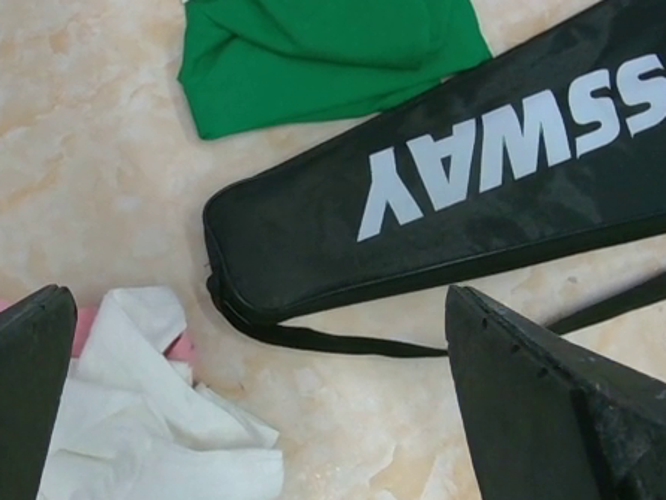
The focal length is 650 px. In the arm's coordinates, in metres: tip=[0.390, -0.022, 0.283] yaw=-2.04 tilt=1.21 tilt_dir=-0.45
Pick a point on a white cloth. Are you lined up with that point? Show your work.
White cloth: pixel (165, 460)
Where the gripper would land, going straight down: (269, 395)
Offset right in the image: about -0.056 m
Offset up in the image: about -0.038 m
Image right, in the arm's axes = (cos(yaw), sin(yaw)) = (cos(-2.04), sin(-2.04)) = (-0.452, -0.892)
Image up, in the arm's axes = (-sin(yaw), cos(yaw)) = (0.892, -0.452)
Move = offset right * image right + offset up * image up = -0.056 * (-0.452, -0.892) + (-0.038) * (0.892, -0.452) = (-0.009, 0.067) m
New position = tip + move = (0.390, -0.022) + (-0.009, 0.067) = (0.381, 0.045) m
Distance to move = sqrt((-0.009)^2 + 0.067^2) = 0.068 m
Lined up (within 0.02 m)? 0.068 >= 0.02, so no
